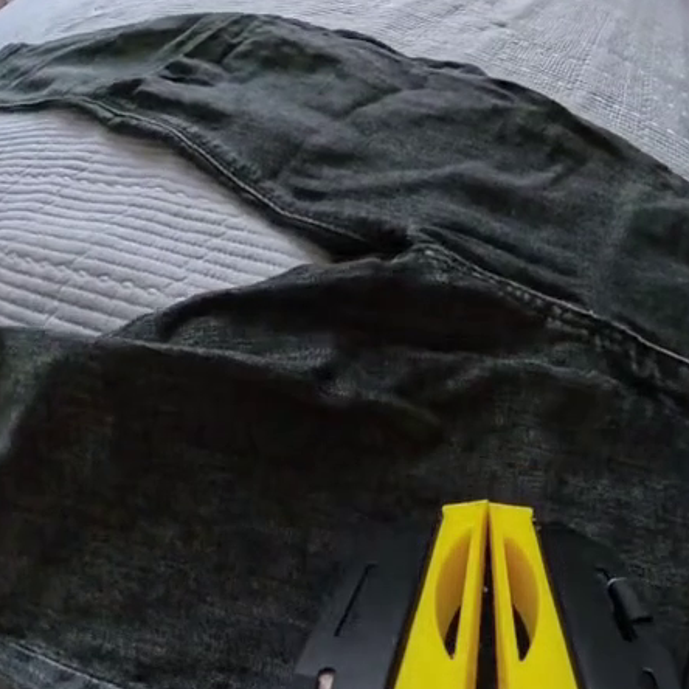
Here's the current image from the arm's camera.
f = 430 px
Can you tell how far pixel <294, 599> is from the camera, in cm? The camera is 15.0cm from pixel <294, 599>.
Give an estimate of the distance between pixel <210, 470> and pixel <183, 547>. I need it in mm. Best guess: 33mm.
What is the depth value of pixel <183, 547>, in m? I'd estimate 0.166m.
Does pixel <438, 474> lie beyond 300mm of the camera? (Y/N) N
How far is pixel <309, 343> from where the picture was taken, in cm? Its depth is about 19.9cm.
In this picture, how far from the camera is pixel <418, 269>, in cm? Looks like 20.4cm.
